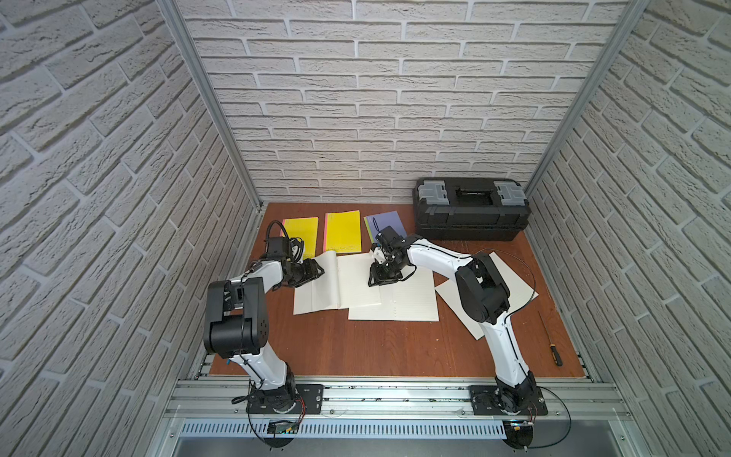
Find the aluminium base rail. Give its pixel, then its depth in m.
(345, 399), 0.772 m
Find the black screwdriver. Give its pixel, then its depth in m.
(555, 353), 0.831 m
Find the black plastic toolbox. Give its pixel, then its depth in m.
(446, 208), 0.987 m
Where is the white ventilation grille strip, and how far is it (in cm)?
(246, 429), 71.3 cm
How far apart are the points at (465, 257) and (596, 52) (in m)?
0.75
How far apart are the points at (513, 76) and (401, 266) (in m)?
0.68
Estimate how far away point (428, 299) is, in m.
0.94
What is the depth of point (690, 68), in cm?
58.8
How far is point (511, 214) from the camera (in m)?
0.99
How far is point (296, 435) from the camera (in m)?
0.71
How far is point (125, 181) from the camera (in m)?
0.60
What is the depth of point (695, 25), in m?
0.58
